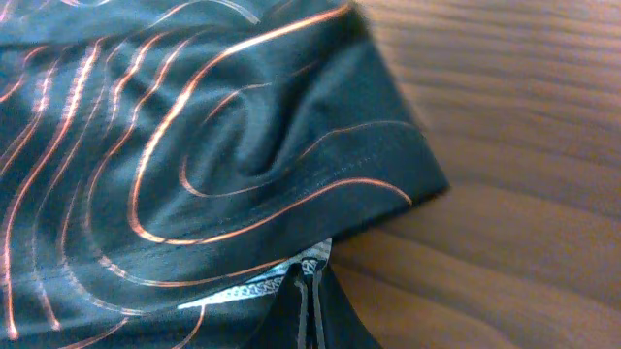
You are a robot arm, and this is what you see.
Of pixel (532, 225) and pixel (22, 142), the lower depth value goes to pixel (532, 225).
The scene depth at pixel (335, 118) is 11.5 centimetres.
Of pixel (506, 54) and pixel (134, 82), the one farther from the camera is pixel (134, 82).
A straight line from pixel (379, 241) to pixel (335, 118) would be 4.6 centimetres long.
The distance between the camera and pixel (379, 241) comes out to 10.3 centimetres.
Pixel (568, 184) has a depth from the camera of 10.0 centimetres.
